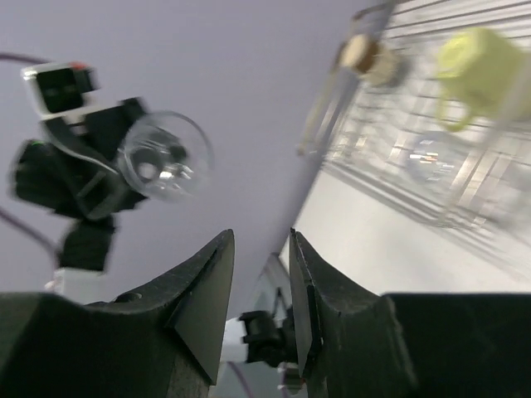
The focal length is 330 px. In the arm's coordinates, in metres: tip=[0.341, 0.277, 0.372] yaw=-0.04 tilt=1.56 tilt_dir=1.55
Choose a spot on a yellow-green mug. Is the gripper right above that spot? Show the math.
Yellow-green mug: pixel (479, 64)
Going straight down, the gripper lands: right of the picture
Offset right in the picture: about 0.065 m, after correcting for the viewing angle (in raw pixels, the point is left of the landing spot)
Offset up in the picture: about 0.247 m
Picture right, in the arm's axes = (cos(yaw), sin(yaw)) = (cos(-0.04), sin(-0.04)) = (0.999, -0.040)
Picture up, in the arm's axes = (-sin(yaw), cos(yaw)) = (0.040, 0.999)
Move = offset right * picture right + offset up * picture up = 0.065 * (0.999, -0.040) + 0.247 * (0.040, 0.999) = (0.075, 0.244) m
Target = tip + move = (0.341, 0.277) + (0.075, 0.244) = (0.416, 0.521) m
Distance to move = sqrt(0.075^2 + 0.244^2) = 0.255 m
Lined up (within 0.02 m)? 0.255 >= 0.02, so no
